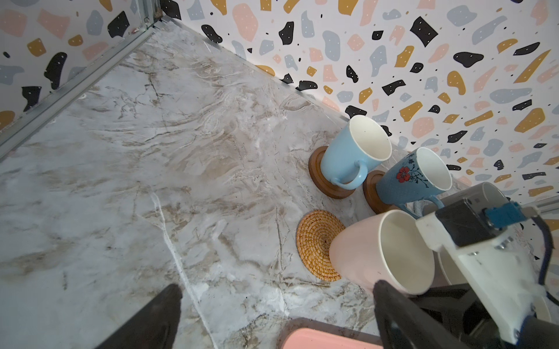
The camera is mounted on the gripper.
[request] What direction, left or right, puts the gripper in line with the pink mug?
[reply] Right.
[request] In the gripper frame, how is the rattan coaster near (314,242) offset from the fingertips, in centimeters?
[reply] 6.1 centimetres to the right, 13.5 centimetres down, 17.7 centimetres forward.
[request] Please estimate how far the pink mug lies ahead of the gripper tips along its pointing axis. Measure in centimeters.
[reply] Roughly 9.8 centimetres.
